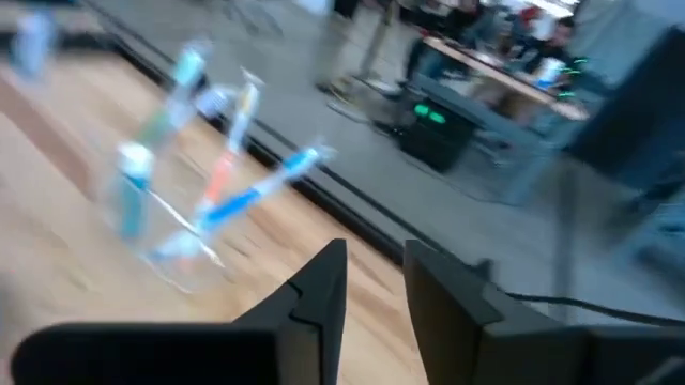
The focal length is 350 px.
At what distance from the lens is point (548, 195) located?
3.306 m

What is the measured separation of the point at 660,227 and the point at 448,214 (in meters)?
1.727

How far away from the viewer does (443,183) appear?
275.4 centimetres

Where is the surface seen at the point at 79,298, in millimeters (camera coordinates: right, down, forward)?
(-218, 87, 286)

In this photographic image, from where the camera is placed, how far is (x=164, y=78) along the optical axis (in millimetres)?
605

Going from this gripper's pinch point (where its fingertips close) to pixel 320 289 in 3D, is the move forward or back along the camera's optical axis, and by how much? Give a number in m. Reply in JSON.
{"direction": "back", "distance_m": 0.038}

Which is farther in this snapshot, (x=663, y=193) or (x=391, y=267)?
(x=663, y=193)

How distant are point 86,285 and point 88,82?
39.1 centimetres

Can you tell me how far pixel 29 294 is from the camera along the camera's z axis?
0.275 m

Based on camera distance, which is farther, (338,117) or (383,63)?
(383,63)

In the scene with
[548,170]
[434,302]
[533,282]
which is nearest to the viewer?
[434,302]

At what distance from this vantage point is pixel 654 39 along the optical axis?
320.5 cm

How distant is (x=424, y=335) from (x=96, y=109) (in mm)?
573

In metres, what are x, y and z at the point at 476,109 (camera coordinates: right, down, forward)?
(1.074, -0.673, 2.768)

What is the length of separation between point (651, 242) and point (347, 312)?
3.719 meters

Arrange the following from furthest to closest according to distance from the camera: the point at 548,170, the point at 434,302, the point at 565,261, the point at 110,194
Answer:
the point at 548,170 → the point at 565,261 → the point at 110,194 → the point at 434,302

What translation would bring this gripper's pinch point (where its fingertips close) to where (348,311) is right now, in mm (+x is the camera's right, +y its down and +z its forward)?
(-4, 109, 266)

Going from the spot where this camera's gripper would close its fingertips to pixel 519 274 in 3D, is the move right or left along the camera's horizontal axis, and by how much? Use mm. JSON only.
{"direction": "right", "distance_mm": 1070}

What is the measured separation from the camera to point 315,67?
3.925 metres

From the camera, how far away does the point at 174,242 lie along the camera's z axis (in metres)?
0.323

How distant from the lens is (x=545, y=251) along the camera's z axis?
243.6 centimetres

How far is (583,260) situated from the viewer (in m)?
2.531

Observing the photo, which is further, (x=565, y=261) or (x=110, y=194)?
(x=565, y=261)

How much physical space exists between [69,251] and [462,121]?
2.843 meters

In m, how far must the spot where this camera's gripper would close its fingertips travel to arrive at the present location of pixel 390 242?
0.372

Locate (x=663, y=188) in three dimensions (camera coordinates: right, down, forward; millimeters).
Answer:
(2656, -43, 2854)

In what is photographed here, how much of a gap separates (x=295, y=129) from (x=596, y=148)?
141.20 inches
